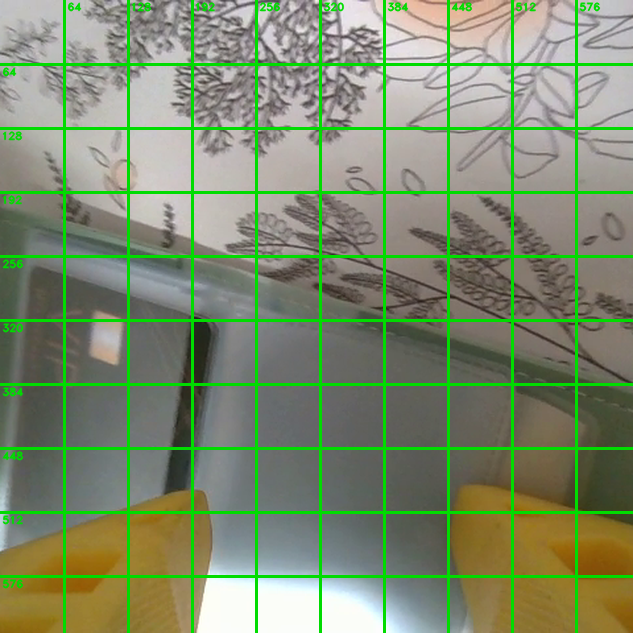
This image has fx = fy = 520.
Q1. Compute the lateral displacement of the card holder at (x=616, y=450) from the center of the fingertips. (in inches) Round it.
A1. right 2

